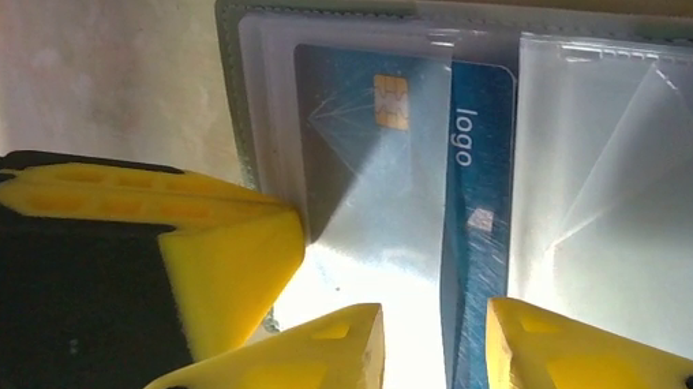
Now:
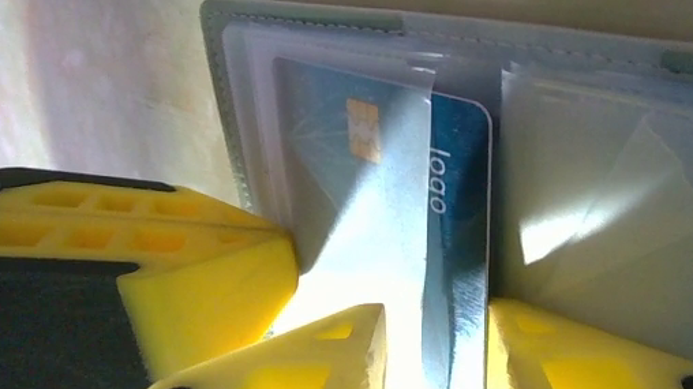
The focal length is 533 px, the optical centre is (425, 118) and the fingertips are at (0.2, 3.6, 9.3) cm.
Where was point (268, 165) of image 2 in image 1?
[277, 146]
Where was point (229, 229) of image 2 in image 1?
[243, 203]
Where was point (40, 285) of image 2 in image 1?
[89, 240]
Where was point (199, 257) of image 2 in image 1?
[224, 222]
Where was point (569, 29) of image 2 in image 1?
[561, 9]
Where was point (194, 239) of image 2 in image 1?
[216, 209]
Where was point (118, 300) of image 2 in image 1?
[158, 256]
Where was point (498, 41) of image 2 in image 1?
[502, 21]
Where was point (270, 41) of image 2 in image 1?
[292, 29]
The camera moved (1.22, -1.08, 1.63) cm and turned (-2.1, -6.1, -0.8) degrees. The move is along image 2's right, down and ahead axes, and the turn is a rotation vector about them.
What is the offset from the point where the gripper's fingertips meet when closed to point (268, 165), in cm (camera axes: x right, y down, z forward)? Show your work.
Same point in image 1: (277, 146)
Lens distortion: small
Without the rotation = (277, 146) rotated by (2.1, 6.1, 0.8) degrees = (336, 124)
Disparity in x = 336 - 268 = 68 px
Pixels from centre = 336 - 425 = -89 px
Depth = (focal length * move right - pixels from centre * move ahead) / disparity = (533 * 1.22 - (-89) * 1.63) / 68 = (650.26 - (-145.07)) / 68 = 795.33 / 68 = 11.7 cm
Right of the camera = (x - centre x) * depth / focal length = (268 - 425) * 11.7 / 533 = -3.4 cm
Down from the camera = (y - centre y) * depth / focal length = (165 - 118) * 11.7 / 533 = 1.0 cm
Offset = (right, down, depth) - fingertips = (-3.4, 1.0, 11.7) - (0.2, 3.6, 9.3) = (-3.6, -2.6, 2.4) cm
Would closing now pinch that exact spot? no
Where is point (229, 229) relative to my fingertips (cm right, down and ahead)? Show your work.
Same point in image 1: (243, 203)
Lens distortion: small
Without the rotation = (243, 203) rotated by (2.1, 6.1, 0.8) degrees = (304, 179)
Disparity in x = 304 - 229 = 75 px
Pixels from centre = 304 - 425 = -121 px
Depth = (focal length * move right - pixels from centre * move ahead) / disparity = (533 * 1.22 - (-121) * 1.63) / 75 = (650.26 - (-197.23)) / 75 = 847.49 / 75 = 11.3 cm
Right of the camera = (x - centre x) * depth / focal length = (229 - 425) * 11.3 / 533 = -4.2 cm
Down from the camera = (y - centre y) * depth / focal length = (229 - 118) * 11.3 / 533 = 2.4 cm
Offset = (right, down, depth) - fingertips = (-4.2, 2.4, 11.3) - (0.2, 3.6, 9.3) = (-4.4, -1.2, 2.0) cm
Would closing now pinch that exact spot? no
